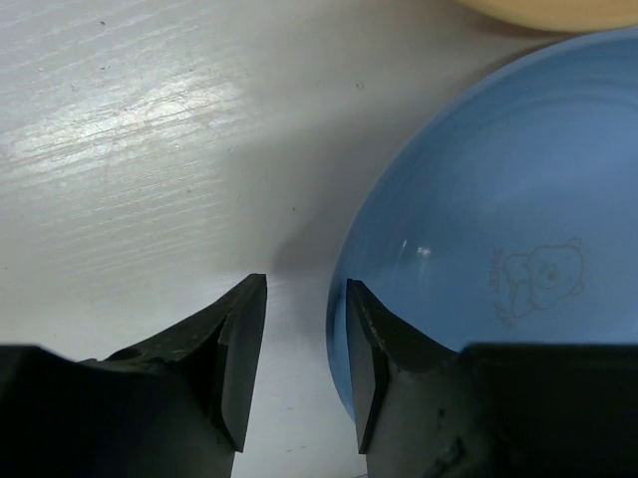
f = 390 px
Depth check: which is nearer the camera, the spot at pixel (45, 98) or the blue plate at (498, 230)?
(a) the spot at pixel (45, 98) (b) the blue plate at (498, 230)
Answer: a
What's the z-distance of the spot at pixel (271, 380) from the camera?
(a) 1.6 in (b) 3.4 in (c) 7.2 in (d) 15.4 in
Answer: c
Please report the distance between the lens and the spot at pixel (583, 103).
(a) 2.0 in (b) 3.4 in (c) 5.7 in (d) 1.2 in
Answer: c
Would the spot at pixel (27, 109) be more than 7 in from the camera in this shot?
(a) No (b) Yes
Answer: a
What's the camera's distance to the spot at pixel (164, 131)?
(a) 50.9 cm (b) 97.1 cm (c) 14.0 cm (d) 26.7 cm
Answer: c
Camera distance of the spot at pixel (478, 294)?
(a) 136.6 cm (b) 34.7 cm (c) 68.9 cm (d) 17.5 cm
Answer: d
